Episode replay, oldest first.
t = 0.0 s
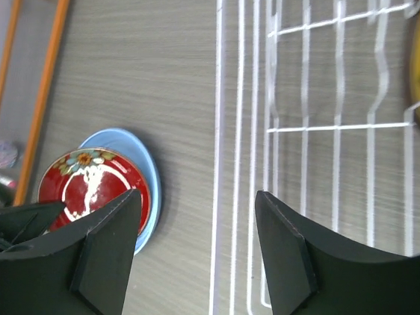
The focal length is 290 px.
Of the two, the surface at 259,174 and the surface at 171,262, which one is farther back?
The surface at 171,262.
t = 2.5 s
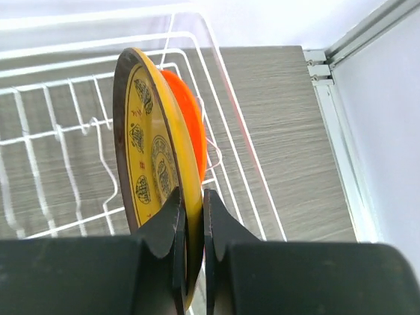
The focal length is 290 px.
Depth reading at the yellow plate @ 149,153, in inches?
8.2 inches.
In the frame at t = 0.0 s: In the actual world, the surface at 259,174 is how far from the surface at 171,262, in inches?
7.0 inches.
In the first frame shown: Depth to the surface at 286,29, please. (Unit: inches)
13.6 inches.
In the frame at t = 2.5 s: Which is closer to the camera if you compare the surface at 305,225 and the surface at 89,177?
The surface at 89,177.
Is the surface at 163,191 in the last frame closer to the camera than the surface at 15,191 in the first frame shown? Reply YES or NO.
YES.
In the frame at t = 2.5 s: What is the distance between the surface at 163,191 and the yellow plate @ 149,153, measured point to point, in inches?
1.2 inches.
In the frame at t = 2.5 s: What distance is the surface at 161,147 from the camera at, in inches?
7.2 inches.
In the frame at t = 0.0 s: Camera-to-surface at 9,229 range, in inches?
14.4 inches.
